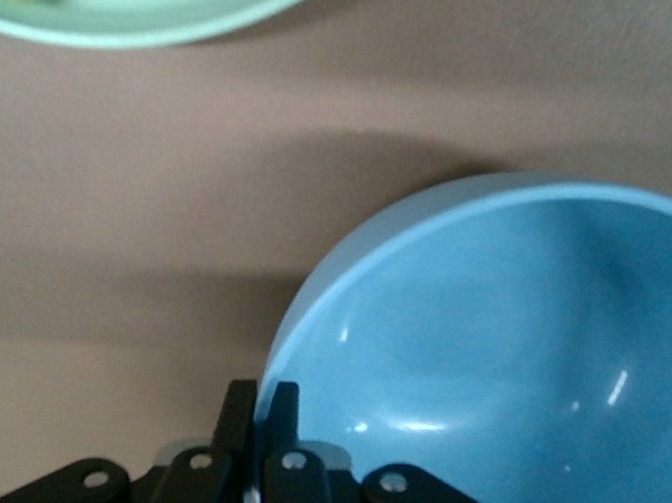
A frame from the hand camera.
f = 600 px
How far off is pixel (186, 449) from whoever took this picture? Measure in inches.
That's 4.9 in.

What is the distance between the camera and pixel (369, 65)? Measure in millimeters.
It's roughly 170 mm from the lens.

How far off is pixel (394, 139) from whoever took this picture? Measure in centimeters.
Its depth is about 18.0 cm.

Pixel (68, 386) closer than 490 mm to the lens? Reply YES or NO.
YES

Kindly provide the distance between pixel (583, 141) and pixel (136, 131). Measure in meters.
Somewhere around 0.134 m.

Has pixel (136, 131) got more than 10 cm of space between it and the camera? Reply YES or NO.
YES

